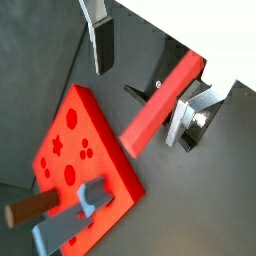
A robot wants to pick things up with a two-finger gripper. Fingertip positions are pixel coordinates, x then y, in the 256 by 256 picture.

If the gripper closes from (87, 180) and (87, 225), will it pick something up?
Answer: No

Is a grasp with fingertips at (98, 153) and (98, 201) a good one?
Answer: No

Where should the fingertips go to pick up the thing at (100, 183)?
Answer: [[86, 177], [110, 213]]

